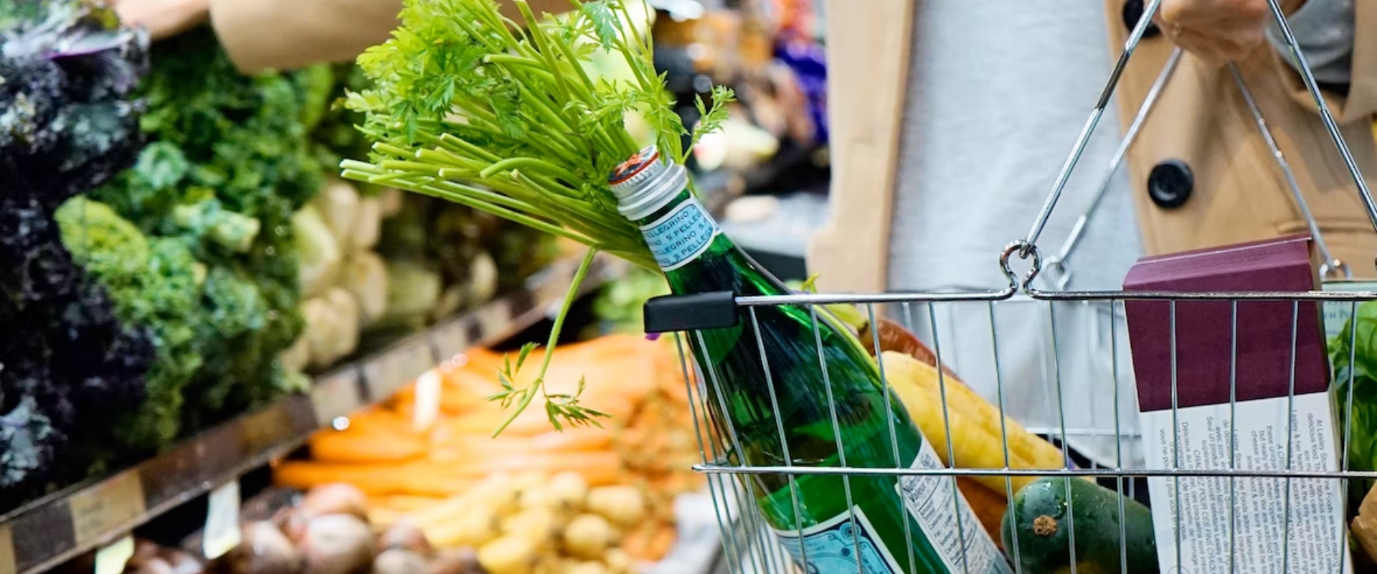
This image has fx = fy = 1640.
Prompt: Where along the depth axis is the bottle neck at pixel x=701, y=251, counting from the camera, in metres?
Response: approximately 0.87 meters

Prompt: What's the z-distance of the maroon label on package at pixel x=1223, y=332 from the camera, in metres?
Response: approximately 0.89 meters

Prompt: Next: the surface at x=626, y=461 or the surface at x=1170, y=380, which is closer to the camera?
Response: the surface at x=1170, y=380

